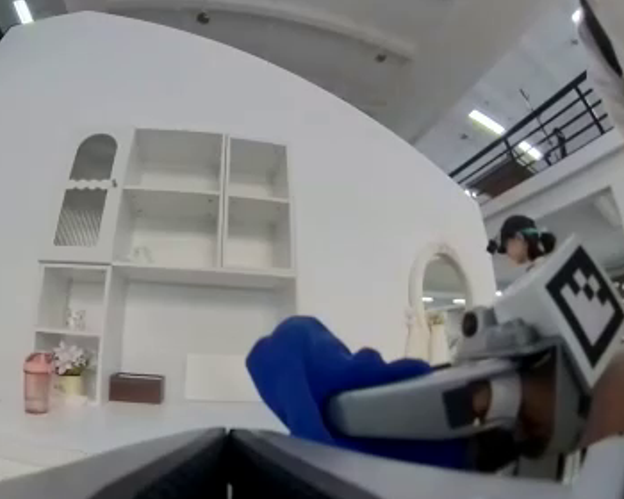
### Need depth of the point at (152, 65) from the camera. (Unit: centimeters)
Estimated at 145.5 cm.

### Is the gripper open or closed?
The one in view is closed on something

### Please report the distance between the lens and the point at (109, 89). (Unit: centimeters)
I'd say 126.6 cm.

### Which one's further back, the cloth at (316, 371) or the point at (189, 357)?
That's the point at (189, 357).

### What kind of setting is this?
It is a large indoor space with a white desk and shelving unit against a white partition wall.

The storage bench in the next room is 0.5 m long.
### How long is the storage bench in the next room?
0.5 m

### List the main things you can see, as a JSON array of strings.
["white shelving unit", "white desk", "pink bottle", "potted flowers", "dark brown box", "arched mirror", "blue cloth", "gripper", "black and white square marker", "person in a dark cap", "black railing", "ceiling lights"]

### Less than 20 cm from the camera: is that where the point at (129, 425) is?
no

